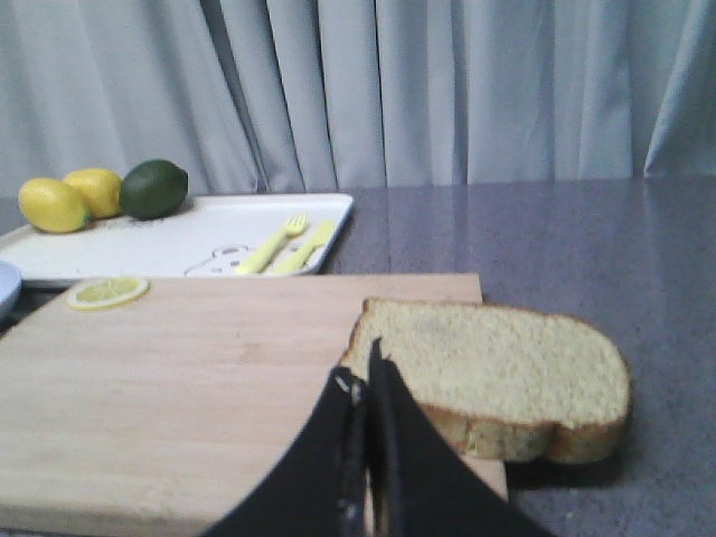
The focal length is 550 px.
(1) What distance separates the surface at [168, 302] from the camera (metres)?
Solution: That's 0.415 m.
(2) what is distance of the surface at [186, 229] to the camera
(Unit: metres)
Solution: 0.644 m or so.
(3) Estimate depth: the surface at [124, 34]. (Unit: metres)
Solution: It's about 0.750 m away.
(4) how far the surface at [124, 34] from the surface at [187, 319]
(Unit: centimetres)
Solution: The distance is about 53.7 cm.
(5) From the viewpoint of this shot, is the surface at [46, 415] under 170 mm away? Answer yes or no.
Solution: no
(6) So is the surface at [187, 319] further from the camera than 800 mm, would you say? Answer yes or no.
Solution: no
